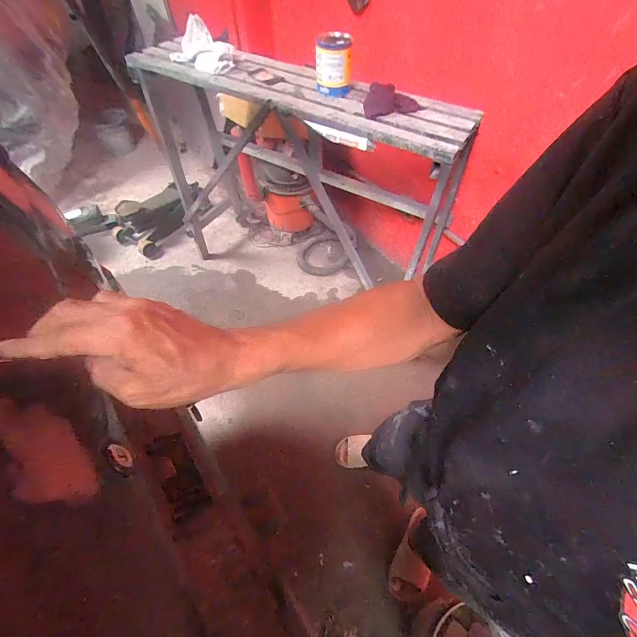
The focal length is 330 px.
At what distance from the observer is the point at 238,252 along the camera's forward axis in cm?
193.5

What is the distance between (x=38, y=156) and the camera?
2073mm

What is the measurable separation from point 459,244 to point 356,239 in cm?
64.8

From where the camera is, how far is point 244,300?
1.753m

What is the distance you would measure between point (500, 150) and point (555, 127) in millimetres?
171

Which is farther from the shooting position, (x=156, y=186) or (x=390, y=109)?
(x=156, y=186)

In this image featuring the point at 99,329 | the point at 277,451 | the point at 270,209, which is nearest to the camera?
the point at 99,329

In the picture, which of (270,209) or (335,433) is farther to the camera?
(270,209)

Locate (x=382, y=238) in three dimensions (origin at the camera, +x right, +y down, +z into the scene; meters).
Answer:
(0.344, -0.424, 1.781)

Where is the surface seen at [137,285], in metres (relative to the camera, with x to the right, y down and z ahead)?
(-0.920, -0.166, 1.765)

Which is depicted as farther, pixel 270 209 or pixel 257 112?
pixel 270 209

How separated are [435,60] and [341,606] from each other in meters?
1.920

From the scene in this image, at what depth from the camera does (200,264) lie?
6.156 ft

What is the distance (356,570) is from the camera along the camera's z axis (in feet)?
3.718

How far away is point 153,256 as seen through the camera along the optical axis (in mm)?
1927

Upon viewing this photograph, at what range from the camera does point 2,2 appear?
1612 millimetres

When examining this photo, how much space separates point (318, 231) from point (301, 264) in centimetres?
23.4

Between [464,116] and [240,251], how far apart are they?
4.252 ft

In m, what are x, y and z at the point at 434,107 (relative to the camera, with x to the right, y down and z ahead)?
(0.360, -0.652, 1.041)

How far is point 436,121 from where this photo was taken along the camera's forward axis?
99.8 cm

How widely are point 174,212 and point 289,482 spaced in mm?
1513

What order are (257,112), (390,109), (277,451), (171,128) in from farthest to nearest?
(171,128) > (277,451) > (257,112) > (390,109)

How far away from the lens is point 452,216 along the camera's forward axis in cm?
136.3
